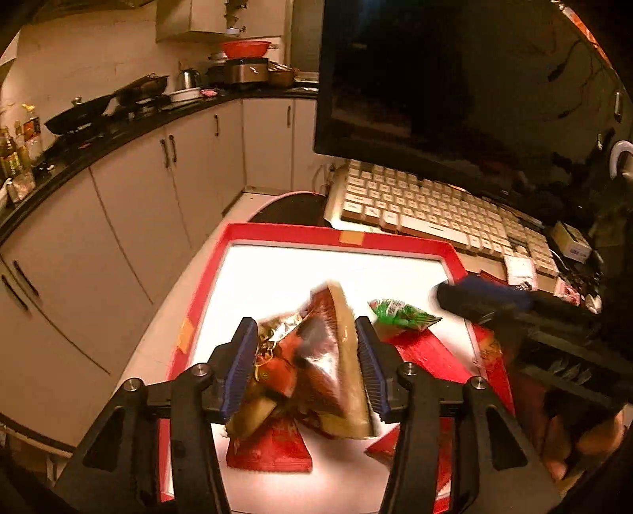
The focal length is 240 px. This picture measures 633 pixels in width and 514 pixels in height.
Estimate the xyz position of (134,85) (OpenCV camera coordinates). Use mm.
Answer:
(-747, -758, 661)

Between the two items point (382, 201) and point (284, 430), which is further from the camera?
point (382, 201)

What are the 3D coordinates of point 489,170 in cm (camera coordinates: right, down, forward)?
(31.1, -14.8, 30.5)

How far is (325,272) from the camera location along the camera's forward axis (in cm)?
24.2

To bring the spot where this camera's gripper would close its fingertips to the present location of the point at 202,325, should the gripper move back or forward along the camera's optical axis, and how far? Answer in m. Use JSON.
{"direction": "forward", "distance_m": 0.050}

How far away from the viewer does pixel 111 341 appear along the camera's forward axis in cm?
65.4

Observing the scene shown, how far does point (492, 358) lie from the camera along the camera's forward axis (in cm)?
15.3

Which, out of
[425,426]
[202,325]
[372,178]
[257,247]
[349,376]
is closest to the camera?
[425,426]

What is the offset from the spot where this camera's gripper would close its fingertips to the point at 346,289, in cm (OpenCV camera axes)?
(4.0, -0.6, 9.9)

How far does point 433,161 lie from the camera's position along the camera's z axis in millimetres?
328

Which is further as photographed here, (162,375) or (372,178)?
(162,375)

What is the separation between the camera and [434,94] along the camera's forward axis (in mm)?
248

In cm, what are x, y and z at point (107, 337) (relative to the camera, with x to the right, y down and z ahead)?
(-71.3, 28.5, 63.0)

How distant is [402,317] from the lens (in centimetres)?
15.4

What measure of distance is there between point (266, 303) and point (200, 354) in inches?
2.90

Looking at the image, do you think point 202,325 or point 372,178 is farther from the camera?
point 372,178

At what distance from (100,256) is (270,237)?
70.7 centimetres

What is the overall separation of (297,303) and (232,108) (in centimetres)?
144.8

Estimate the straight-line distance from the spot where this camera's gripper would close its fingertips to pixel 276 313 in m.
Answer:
0.078

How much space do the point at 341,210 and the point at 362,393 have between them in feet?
0.811

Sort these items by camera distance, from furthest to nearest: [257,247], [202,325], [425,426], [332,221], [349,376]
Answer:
[332,221], [257,247], [202,325], [349,376], [425,426]

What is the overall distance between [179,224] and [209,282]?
3.222 ft

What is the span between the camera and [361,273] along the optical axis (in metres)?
0.245

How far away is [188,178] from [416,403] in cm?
120.3

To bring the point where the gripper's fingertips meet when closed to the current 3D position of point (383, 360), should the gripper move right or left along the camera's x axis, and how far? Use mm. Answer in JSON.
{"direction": "right", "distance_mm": 28}

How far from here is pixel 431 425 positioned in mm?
46

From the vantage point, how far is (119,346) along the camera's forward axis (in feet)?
2.292
